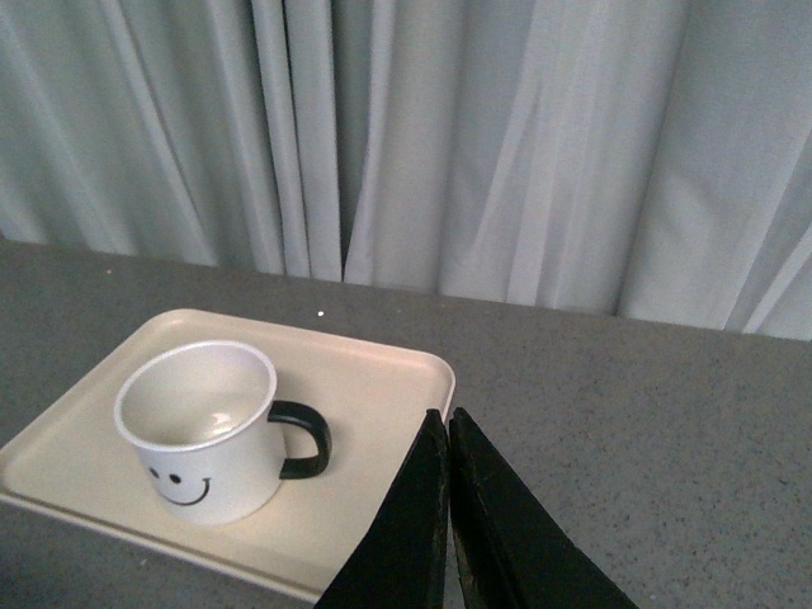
(1) Should the operator aim the camera further right or left to push the mug out of the frame sooner? Answer in JSON.
Solution: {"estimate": "right"}
(2) Which vertical line of a 3x3 composition grid lies closer to the mug: left or right? Answer in JSON.
Solution: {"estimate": "left"}
